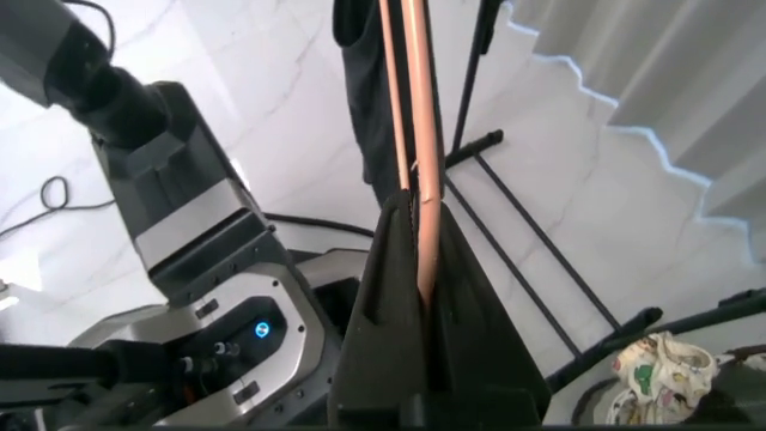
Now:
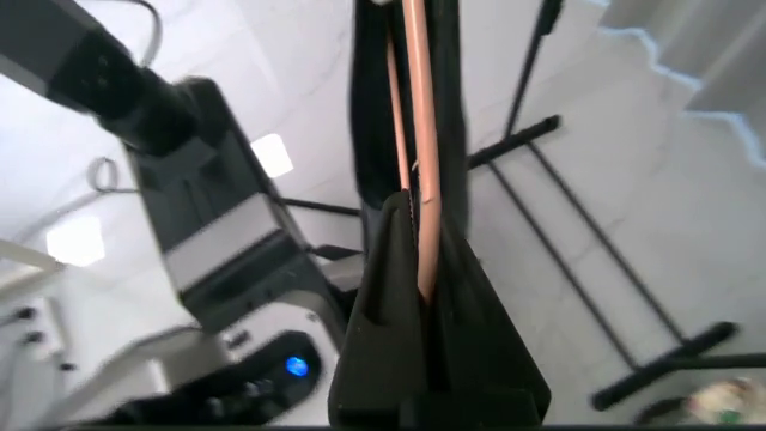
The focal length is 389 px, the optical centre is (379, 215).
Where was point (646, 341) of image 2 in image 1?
[585, 329]
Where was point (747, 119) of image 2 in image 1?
[658, 132]
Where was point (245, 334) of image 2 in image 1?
[213, 302]
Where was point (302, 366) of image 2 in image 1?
[266, 328]
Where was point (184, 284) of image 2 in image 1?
[154, 263]
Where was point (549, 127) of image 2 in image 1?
[493, 141]
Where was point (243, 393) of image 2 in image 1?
[212, 353]
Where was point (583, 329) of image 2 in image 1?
[531, 322]
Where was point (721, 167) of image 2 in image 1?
[640, 173]
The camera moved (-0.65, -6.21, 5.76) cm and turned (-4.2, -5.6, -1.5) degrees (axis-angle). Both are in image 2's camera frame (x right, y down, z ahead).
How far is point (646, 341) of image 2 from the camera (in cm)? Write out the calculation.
Same point in image 1: (585, 329)
Lens distortion: small
With the camera's turn undone = (585, 329) rotated by (4.2, 5.6, 1.5) degrees = (629, 310)
Disparity in y = 310 − 341 = -31 px
Pixels from centre = 310 − 215 = 95 px
Depth = (focal length × move down − pixels from centre × move ahead) / disparity = (389 × (-6.21) − 95 × 5.76) / (-31) = (-2415.69 − 547.2) / (-31) = -2962.89 / (-31) = 95.6 cm
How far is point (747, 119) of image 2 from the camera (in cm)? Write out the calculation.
Same point in image 1: (658, 132)
Lens distortion: too large to triangulate
Depth ≈ 111.2 cm
